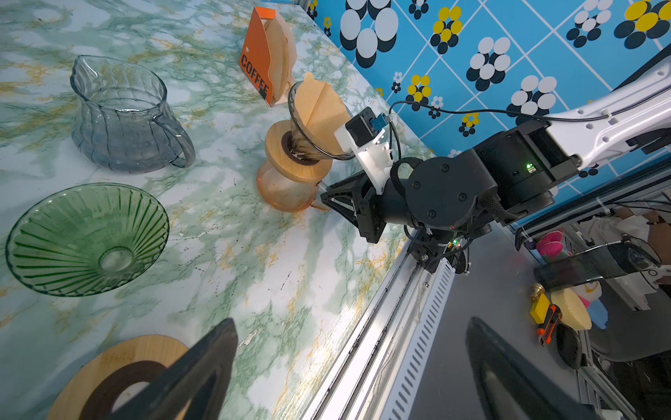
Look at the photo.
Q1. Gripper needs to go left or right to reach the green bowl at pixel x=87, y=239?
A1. left

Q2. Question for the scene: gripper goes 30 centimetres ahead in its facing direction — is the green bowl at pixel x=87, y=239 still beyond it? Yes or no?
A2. No.

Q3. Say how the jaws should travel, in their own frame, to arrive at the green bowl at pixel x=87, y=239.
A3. Left: 26.4 centimetres, down: 5.8 centimetres, forward: 13.6 centimetres.

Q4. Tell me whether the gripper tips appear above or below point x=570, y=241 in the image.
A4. Below.

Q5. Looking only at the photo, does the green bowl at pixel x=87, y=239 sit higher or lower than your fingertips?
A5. Higher.

